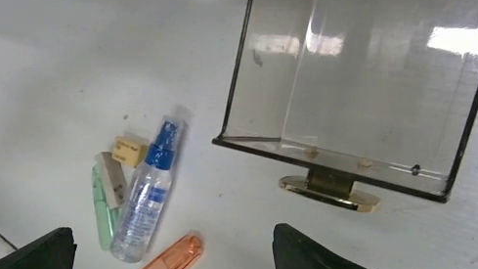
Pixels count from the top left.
Using a heat-style depth colormap where near is light and far is dark, would the bottle located at (147, 197) or the gold handle be the lighter patch? Answer the bottle located at (147, 197) or the gold handle.

the gold handle

If this photo were flipped vertically, would the gold handle appear on the left or right side of the gripper?

right

If a robot cleared objects in order of distance from the camera, farthest first, would the bottle located at (147, 197) be cleared before the gold handle?

yes

Sweeping your eyes across the image from right to left, which do you reach first, the gold handle or the bottle located at (147, 197)?

the gold handle

If this photo were rotated a quarter turn anticlockwise, which part would the orange case located at (167, 266) end up in, bottom or top?

bottom

